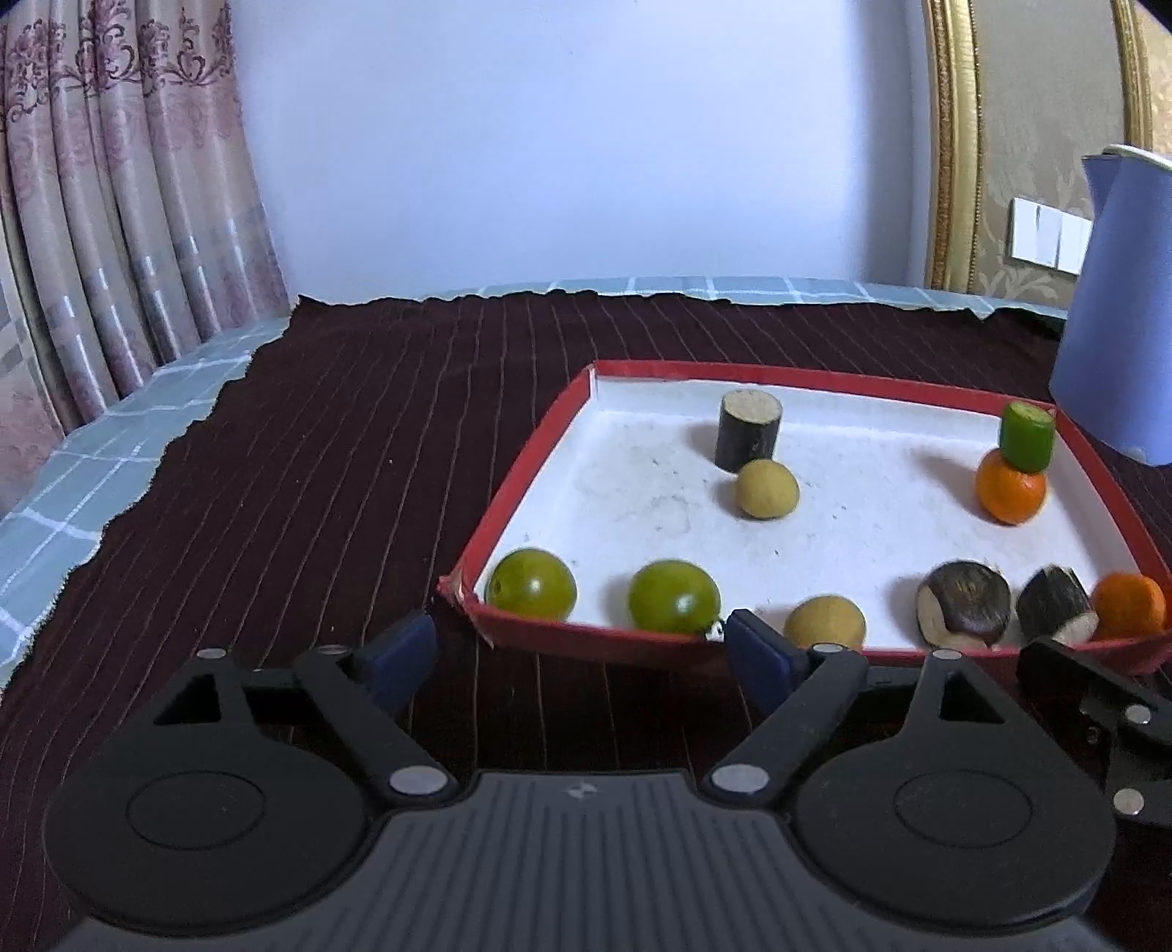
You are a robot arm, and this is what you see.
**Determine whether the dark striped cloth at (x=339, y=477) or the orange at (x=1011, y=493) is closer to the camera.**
It looks like the orange is nearer.

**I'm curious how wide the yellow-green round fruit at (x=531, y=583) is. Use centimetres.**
roughly 3 centimetres

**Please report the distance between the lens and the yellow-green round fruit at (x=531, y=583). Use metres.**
Roughly 0.19 metres from the viewpoint.

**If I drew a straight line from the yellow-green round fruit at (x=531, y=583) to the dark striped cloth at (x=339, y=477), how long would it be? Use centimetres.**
18 centimetres or so.

